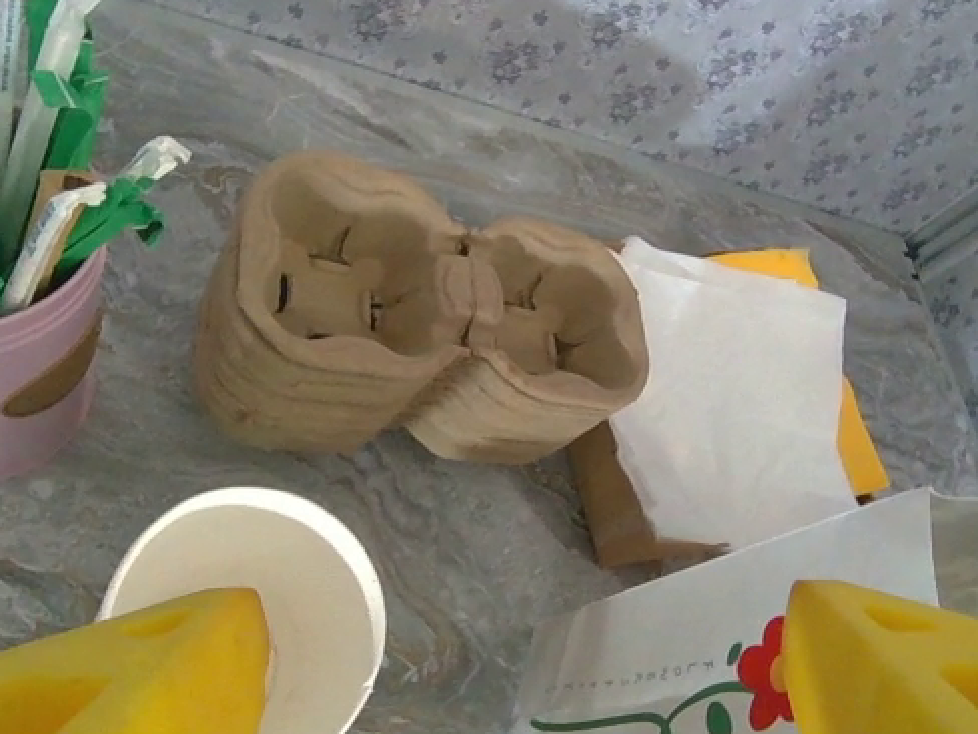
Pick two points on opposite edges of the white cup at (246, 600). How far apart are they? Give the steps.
Physical span: about 8.8 cm
Edges: (169, 512), (352, 720)
Span in the image = sqrt((352 - 169)^2 + (720 - 512)^2) = 277 px
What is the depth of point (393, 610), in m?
0.425
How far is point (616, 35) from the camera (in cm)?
62.8
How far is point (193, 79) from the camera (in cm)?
53.5
